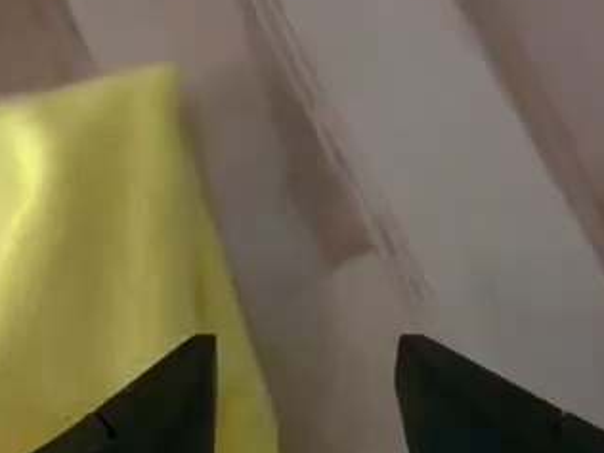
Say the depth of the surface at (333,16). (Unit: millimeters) 161 mm
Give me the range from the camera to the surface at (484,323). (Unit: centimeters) 14.5 cm
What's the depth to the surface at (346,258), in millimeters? 149 mm
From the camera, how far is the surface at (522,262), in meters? 0.147 m
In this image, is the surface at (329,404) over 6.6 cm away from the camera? Yes
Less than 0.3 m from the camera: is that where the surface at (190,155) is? Yes
